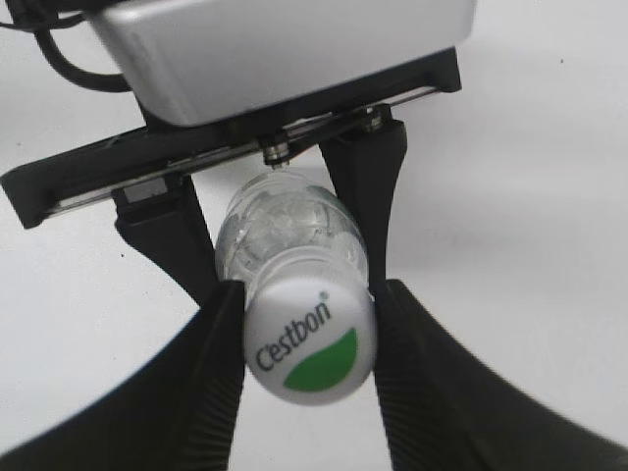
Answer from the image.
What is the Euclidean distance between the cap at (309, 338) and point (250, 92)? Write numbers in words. five centimetres
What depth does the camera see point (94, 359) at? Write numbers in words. twenty-eight centimetres
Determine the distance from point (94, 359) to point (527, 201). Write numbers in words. twenty-eight centimetres
